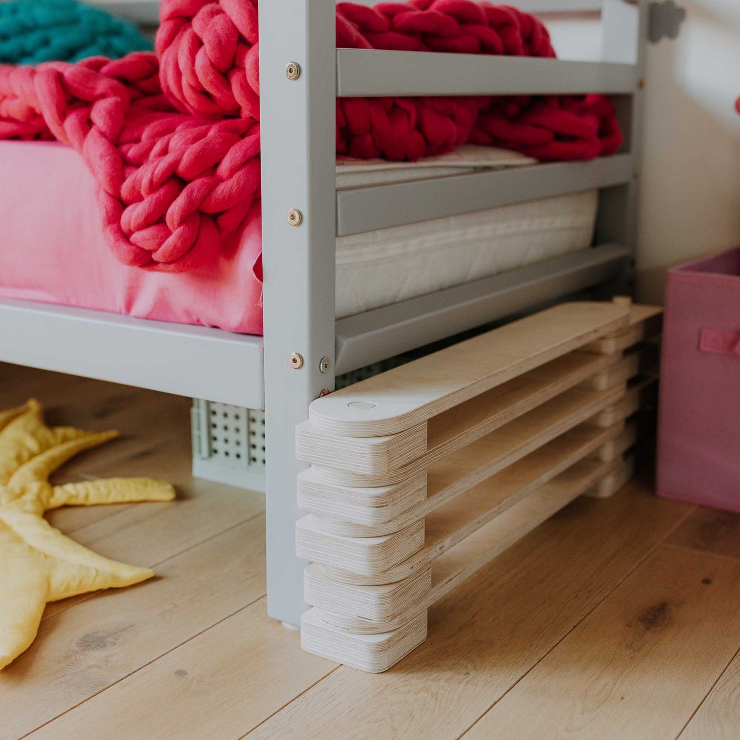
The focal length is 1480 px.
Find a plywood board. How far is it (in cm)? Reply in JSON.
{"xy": [462, 372], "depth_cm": 231.8}
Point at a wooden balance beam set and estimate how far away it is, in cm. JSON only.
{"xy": [459, 467], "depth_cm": 233.8}
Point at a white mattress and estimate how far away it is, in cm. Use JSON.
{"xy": [452, 235], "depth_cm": 252.2}
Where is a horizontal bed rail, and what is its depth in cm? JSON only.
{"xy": [472, 191], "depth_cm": 251.4}
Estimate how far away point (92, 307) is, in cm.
245.8
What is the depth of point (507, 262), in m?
2.734
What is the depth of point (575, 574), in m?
2.501
